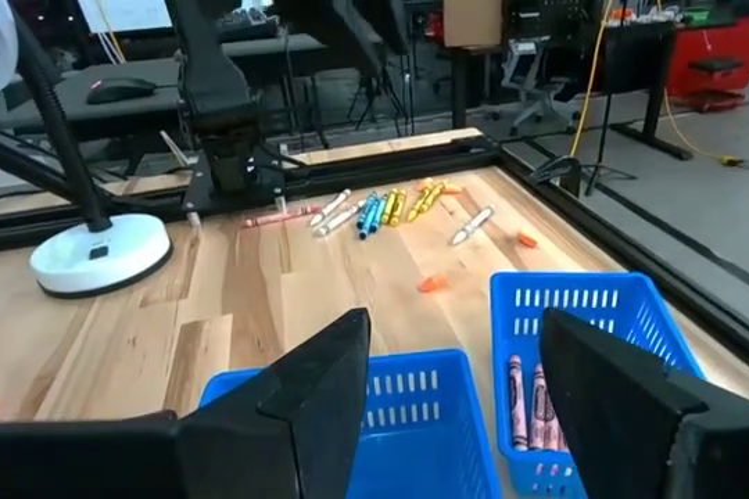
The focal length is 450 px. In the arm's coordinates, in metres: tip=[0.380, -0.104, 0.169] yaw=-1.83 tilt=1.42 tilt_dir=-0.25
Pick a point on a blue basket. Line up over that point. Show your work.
Blue basket: at (425, 458)
Going straight down, the gripper lands: below the image
Offset right in the image: about -0.018 m
Offset up in the image: about 0.089 m
Image right, in the arm's axes = (cos(yaw), sin(yaw)) = (cos(-1.83), sin(-1.83)) = (-0.256, -0.967)
Image up, in the arm's axes = (-sin(yaw), cos(yaw)) = (0.967, -0.256)
Move = offset right * image right + offset up * image up = -0.018 * (-0.256, -0.967) + 0.089 * (0.967, -0.256) = (0.091, -0.005) m
Target = tip + move = (0.380, -0.104) + (0.091, -0.005) = (0.471, -0.109) m
Length of the move = sqrt(0.091^2 + (-0.005)^2) = 0.091 m
Lined up to begin with (within 0.02 m)? 0.091 >= 0.02, so no
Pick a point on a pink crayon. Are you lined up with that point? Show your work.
Pink crayon: at (516, 387)
Going straight down, the gripper lands: below the image
Offset right in the image: about 0.045 m
Offset up in the image: about 0.131 m
Image right, in the arm's axes = (cos(yaw), sin(yaw)) = (cos(-1.83), sin(-1.83)) = (-0.256, -0.967)
Image up, in the arm's axes = (-sin(yaw), cos(yaw)) = (0.967, -0.256)
Move = offset right * image right + offset up * image up = 0.045 * (-0.256, -0.967) + 0.131 * (0.967, -0.256) = (0.115, -0.077) m
Target = tip + move = (0.380, -0.104) + (0.115, -0.077) = (0.495, -0.181) m
Length of the move = sqrt(0.115^2 + (-0.077)^2) = 0.138 m
Lined up (within 0.02 m)? 0.138 >= 0.02, so no
